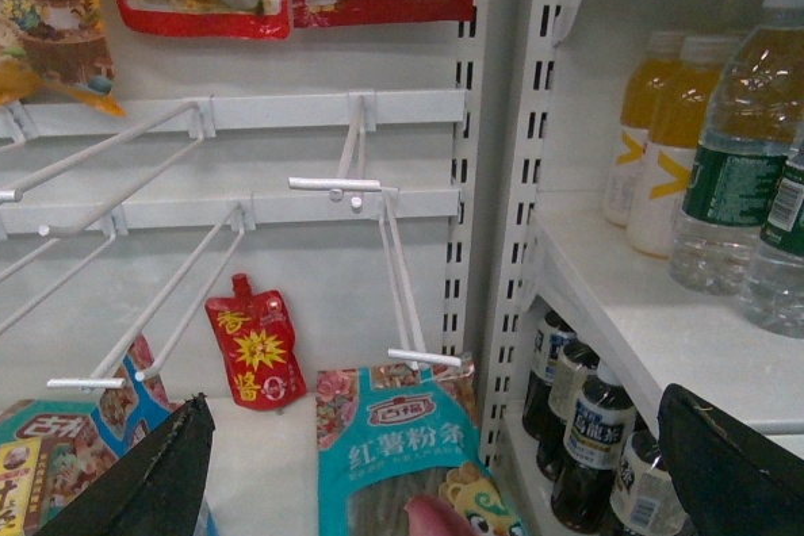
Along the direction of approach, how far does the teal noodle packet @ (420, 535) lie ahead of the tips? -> Looks like 0.223 metres.
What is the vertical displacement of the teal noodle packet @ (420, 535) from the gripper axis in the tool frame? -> The teal noodle packet @ (420, 535) is 0.341 metres down.
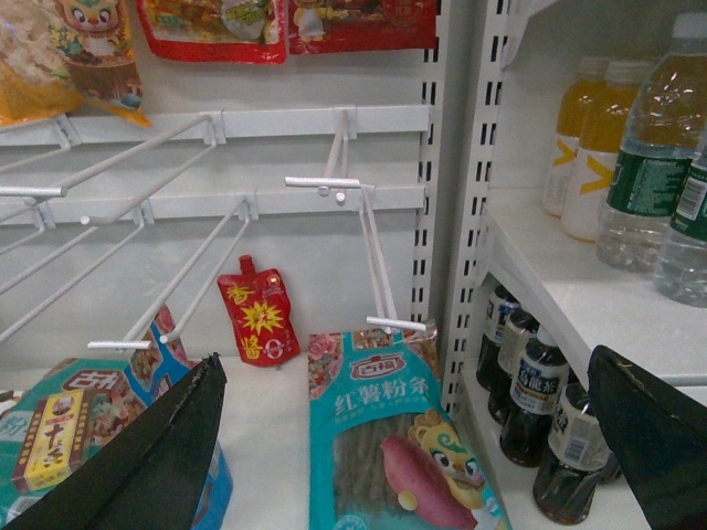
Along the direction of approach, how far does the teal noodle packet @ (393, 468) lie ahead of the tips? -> Looks like 0.223 metres.
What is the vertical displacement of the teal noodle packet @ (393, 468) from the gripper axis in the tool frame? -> The teal noodle packet @ (393, 468) is 0.341 metres down.
